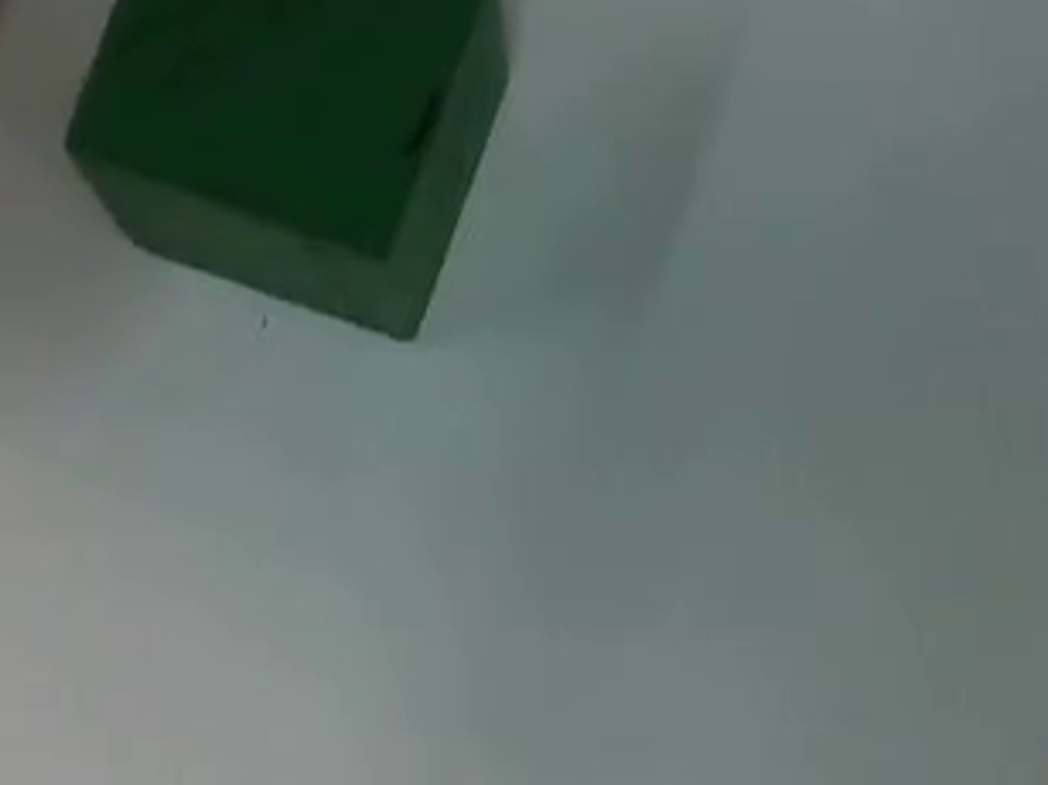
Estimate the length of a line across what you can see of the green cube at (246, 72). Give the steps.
Actual size ≈ 6.3 cm
Edge pixels: (107, 23), (484, 157)
Size in the image = sqrt((484 - 107)^2 + (157 - 23)^2) = 400 px
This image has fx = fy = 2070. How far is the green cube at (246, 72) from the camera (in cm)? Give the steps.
Distance from the camera = focal length * actual size / size in the image = 2070 * 6.3 / 400 = 32.6 cm
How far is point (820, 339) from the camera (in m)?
0.347
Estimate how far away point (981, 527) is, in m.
0.344
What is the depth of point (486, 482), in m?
0.341
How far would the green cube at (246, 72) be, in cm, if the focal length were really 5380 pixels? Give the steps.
Distance from the camera = focal length * actual size / size in the image = 5380 * 6.3 / 400 = 84.7 cm
